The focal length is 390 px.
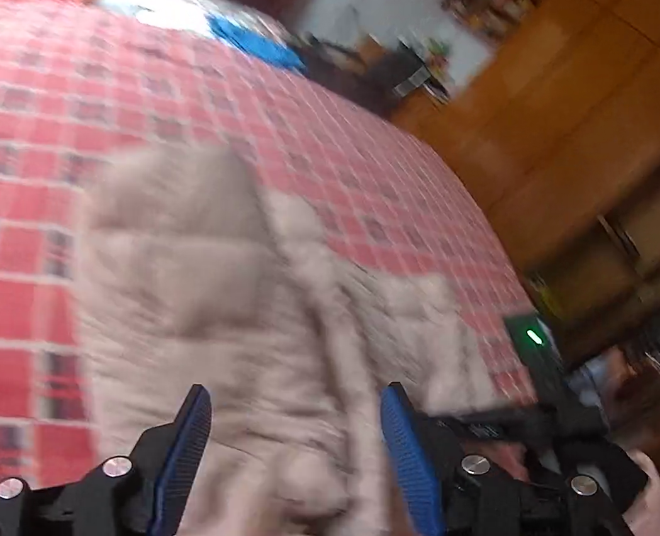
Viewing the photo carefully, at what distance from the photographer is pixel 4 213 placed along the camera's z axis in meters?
0.232

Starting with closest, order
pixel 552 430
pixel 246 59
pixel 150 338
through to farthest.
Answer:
pixel 150 338
pixel 552 430
pixel 246 59

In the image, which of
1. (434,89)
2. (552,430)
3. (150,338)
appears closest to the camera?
(150,338)

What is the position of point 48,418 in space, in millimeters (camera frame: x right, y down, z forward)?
(-171, 90, 180)

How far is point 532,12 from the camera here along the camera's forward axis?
5.400 ft

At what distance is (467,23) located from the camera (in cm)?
252.6

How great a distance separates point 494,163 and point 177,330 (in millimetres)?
1999

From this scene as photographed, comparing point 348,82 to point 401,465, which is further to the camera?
point 348,82

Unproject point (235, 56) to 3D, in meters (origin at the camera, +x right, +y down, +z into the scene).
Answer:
(-0.177, -0.420, 0.678)

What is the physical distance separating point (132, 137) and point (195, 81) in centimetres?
20.9

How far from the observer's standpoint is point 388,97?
234.7cm

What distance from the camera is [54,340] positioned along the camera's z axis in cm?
21.0

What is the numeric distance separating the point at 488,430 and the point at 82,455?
0.292m

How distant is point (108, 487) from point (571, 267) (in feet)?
6.859

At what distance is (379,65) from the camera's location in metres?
2.406

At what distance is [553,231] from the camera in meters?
1.598

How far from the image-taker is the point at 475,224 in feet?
2.828

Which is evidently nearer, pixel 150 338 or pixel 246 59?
pixel 150 338

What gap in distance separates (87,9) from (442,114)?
2.034 meters

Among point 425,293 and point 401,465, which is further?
point 425,293

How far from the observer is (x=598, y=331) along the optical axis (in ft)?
5.372

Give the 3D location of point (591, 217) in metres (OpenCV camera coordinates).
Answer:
(1.174, -0.239, 1.459)

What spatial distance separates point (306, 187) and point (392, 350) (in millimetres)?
244
